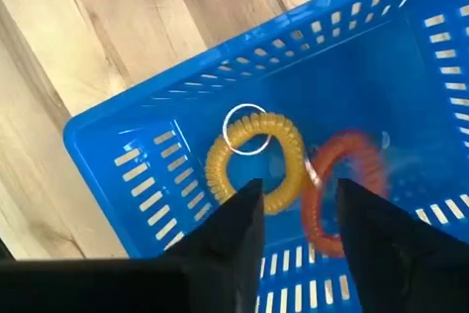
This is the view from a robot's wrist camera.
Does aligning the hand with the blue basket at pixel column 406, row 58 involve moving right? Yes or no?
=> Yes.
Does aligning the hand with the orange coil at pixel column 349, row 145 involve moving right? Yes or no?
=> Yes.
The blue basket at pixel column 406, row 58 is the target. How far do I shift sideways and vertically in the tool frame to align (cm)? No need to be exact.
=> Right: 5cm, then up: 4cm.
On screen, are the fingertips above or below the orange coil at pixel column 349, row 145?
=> Below.
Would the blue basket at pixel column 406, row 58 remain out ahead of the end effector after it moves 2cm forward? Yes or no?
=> Yes.
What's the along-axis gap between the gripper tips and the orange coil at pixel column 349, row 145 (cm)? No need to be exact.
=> ~4cm.
